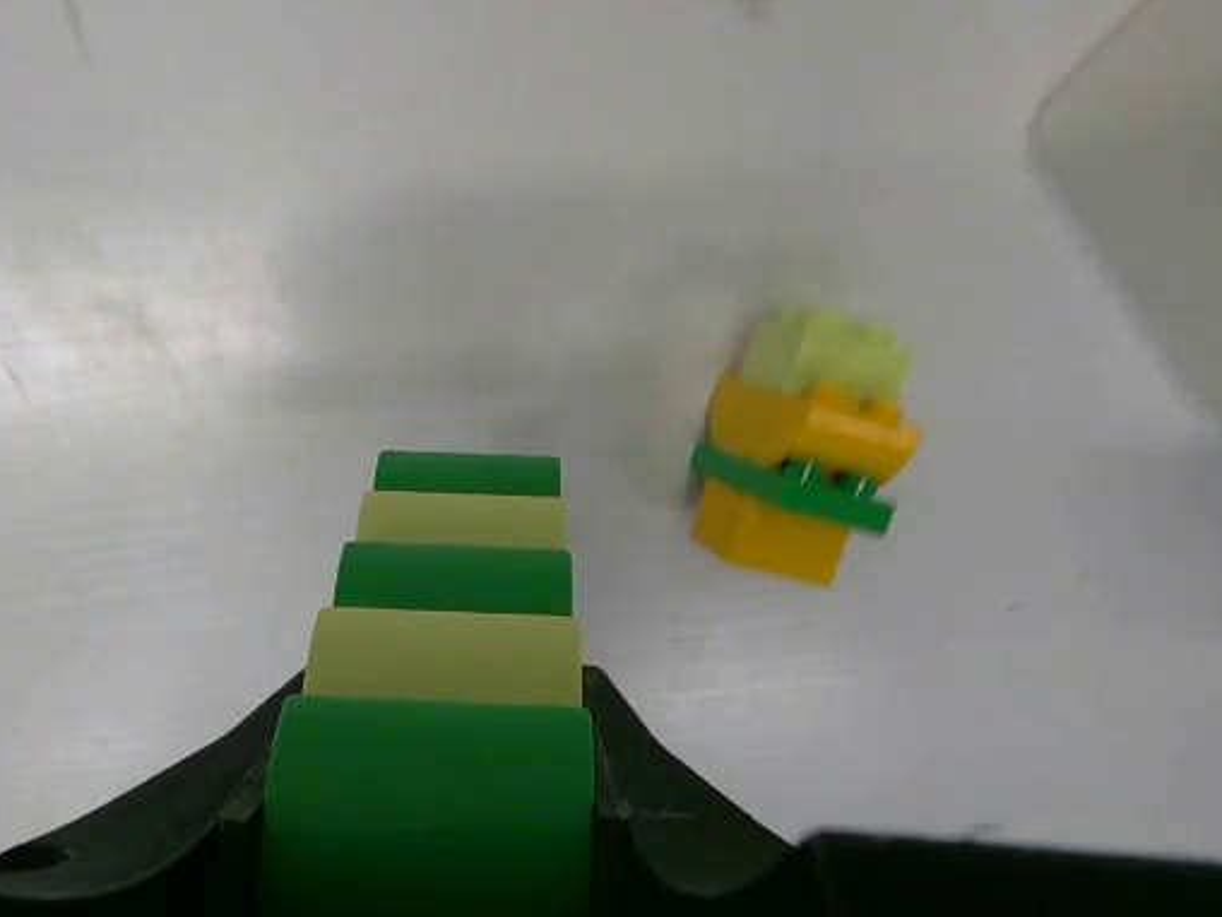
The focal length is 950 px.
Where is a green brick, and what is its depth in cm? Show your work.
Pixel: (455, 578)
Endpoints: (338, 574), (572, 582)
Size in pixels = √((572 − 338)² + (582 − 574)²) = 234 px
Physical size ≈ 3.4 cm
Depth = focal length × physical size / size in pixels = 950 × 3.4 / 234 = 13.8 cm
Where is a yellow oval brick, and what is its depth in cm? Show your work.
Pixel: (412, 655)
Endpoints: (312, 651), (581, 662)
Size in pixels = √((581 − 312)² + (662 − 651)²) = 269 px
Physical size ≈ 3.2 cm
Depth = focal length × physical size / size in pixels = 950 × 3.2 / 269 = 11.3 cm
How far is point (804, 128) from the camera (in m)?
0.272
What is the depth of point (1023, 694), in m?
0.335
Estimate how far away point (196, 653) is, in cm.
29.0
